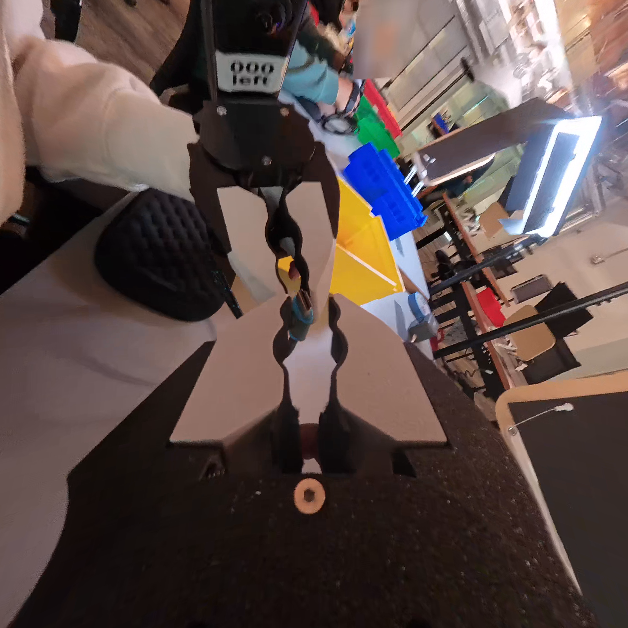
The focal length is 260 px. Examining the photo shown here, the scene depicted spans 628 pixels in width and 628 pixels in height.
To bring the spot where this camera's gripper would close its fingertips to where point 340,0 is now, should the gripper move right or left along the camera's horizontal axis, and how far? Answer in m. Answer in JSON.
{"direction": "right", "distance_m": 0.187}

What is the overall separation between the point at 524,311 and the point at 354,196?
5.972ft

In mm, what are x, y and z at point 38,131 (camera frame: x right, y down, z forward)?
(-208, -137, 199)

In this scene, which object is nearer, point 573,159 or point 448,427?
point 448,427

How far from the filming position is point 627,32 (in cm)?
324.5

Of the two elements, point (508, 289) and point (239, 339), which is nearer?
point (239, 339)

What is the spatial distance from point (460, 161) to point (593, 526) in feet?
3.44

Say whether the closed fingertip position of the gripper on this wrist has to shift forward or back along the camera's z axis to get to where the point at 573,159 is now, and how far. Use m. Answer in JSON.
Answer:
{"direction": "forward", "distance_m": 0.492}

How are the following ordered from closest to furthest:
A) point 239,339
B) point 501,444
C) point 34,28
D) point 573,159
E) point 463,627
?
point 463,627 < point 501,444 < point 239,339 < point 34,28 < point 573,159

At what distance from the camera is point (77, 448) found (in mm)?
179

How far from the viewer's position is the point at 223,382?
0.08 metres

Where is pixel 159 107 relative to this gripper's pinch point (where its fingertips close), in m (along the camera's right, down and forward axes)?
(-0.118, -0.152, 0.059)

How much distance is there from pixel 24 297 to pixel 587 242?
649.3 centimetres

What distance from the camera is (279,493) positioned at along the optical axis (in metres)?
0.05

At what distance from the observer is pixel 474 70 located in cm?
490.1

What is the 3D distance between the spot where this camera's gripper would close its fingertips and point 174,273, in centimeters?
18.6

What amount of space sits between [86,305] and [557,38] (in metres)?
5.45

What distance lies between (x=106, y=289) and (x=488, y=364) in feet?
6.58

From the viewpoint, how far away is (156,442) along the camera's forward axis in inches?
2.46

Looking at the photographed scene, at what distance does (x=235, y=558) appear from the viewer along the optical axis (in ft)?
0.14

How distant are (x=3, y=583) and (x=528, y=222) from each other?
101.8 centimetres

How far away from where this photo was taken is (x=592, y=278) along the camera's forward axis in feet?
13.51

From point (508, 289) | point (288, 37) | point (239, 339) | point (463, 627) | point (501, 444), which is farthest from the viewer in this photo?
point (508, 289)

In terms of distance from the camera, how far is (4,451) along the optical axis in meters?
0.16

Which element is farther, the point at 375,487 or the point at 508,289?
the point at 508,289

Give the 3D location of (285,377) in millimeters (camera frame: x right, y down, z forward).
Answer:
(-9, 19, 80)

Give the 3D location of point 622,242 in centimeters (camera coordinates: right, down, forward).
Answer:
(476.9, -109.8, 406.7)
